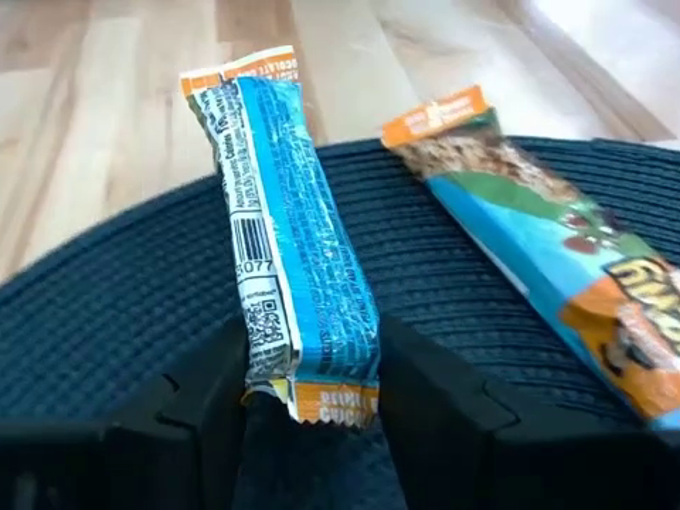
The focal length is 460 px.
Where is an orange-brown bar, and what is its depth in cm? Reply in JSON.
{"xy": [582, 284], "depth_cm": 11.0}
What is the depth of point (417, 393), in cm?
7.8
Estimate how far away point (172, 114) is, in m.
0.20
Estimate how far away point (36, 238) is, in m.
0.16
